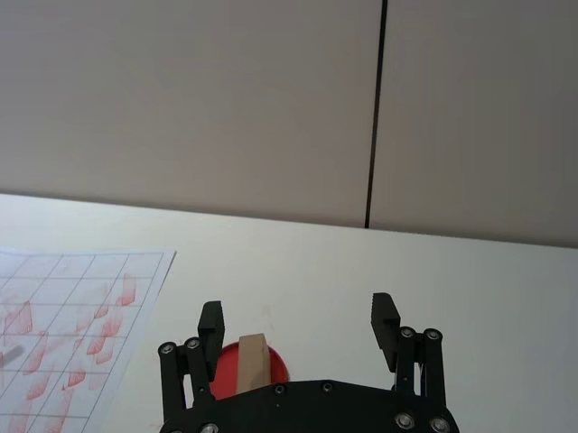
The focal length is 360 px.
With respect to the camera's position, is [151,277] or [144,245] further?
[144,245]

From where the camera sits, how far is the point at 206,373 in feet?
0.468

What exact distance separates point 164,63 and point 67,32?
0.328ft

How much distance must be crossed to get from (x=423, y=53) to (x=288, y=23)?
11.7 cm

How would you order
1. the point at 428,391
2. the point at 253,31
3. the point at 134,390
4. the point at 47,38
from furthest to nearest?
the point at 47,38 > the point at 253,31 > the point at 134,390 > the point at 428,391

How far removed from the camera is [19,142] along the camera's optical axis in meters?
0.419

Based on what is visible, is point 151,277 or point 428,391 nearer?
point 428,391

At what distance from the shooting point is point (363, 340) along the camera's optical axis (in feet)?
0.972

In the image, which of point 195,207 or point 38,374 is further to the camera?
point 195,207

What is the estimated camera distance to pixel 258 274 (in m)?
0.350

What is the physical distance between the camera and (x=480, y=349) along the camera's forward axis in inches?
11.27

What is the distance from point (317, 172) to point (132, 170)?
8.54 inches

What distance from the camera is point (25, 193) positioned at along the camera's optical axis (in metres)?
0.461

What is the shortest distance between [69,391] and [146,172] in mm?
234

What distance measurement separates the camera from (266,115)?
35.0cm

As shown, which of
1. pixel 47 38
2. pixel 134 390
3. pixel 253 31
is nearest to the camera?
pixel 134 390

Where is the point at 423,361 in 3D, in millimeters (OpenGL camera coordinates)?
(56, -61, -148)

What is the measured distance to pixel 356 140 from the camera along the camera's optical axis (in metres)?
0.349

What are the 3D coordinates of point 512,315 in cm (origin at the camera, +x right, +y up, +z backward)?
(19.5, -8.7, -30.9)

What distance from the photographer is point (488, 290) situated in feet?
1.080

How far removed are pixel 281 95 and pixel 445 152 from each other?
16.7 cm

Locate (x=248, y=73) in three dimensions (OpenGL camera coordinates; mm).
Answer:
(-40, 135, -332)

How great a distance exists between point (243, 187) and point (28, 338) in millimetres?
242
